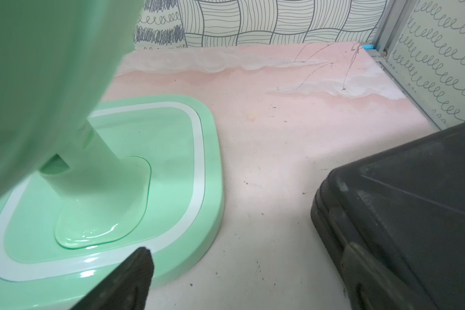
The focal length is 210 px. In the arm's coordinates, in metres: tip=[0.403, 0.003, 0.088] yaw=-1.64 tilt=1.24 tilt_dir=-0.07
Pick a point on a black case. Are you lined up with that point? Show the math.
Black case: pixel (426, 215)
Spot straight below the gripper: (245, 291)
Offset right in the image ~ 0.101 m
Offset up in the image ~ 0.022 m
Image right, in the arm's axes = (cos(yaw), sin(yaw)) = (cos(-1.64), sin(-1.64)) = (-0.069, -0.998)
Image up, in the arm's axes = (-sin(yaw), cos(yaw)) = (0.998, -0.069)
Move = offset right * image right + offset up * image up = 0.101 * (-0.069, -0.998) + 0.022 * (0.998, -0.069) = (0.015, -0.102) m
Goal = tip + move = (0.403, 0.003) + (0.015, -0.102) = (0.418, -0.099) m
Distance to move = sqrt(0.015**2 + (-0.102)**2) = 0.103 m
Lined up (within 0.02 m)? 0.103 >= 0.02, so no
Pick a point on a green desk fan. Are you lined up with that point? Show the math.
Green desk fan: pixel (116, 176)
Spot straight below the gripper: (245, 291)
Offset right in the image ~ -0.097 m
Offset up in the image ~ 0.057 m
Image right, in the arm's axes = (cos(yaw), sin(yaw)) = (cos(-1.64), sin(-1.64)) = (-0.069, -0.998)
Image up, in the arm's axes = (-sin(yaw), cos(yaw)) = (0.998, -0.069)
Move = offset right * image right + offset up * image up = -0.097 * (-0.069, -0.998) + 0.057 * (0.998, -0.069) = (0.064, 0.093) m
Goal = tip + move = (0.403, 0.003) + (0.064, 0.093) = (0.467, 0.096) m
Distance to move = sqrt(0.064**2 + 0.093**2) = 0.113 m
Lined up (within 0.02 m)? 0.113 >= 0.02, so no
